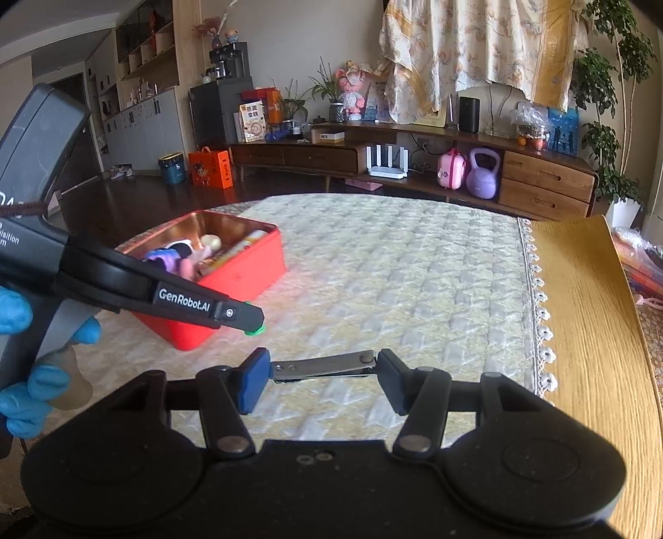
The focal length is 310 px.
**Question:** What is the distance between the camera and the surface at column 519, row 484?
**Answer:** 0.04 m

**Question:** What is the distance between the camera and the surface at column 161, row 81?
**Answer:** 2.59 m

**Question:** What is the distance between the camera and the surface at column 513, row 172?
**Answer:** 1.26 m

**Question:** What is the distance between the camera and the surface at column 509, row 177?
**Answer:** 1.28 m

